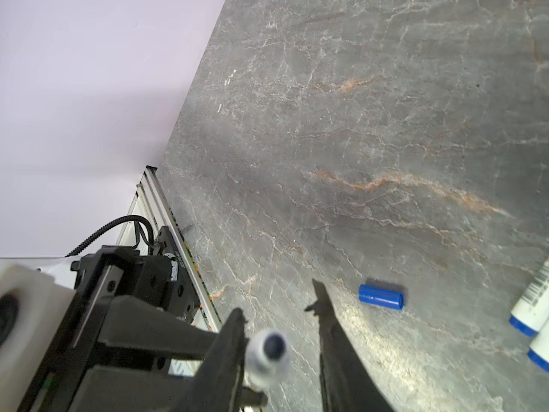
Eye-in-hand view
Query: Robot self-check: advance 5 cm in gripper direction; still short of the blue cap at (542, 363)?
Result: nope
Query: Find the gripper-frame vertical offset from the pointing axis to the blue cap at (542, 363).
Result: down 7.0 cm
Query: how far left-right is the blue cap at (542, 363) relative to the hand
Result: right 15.3 cm
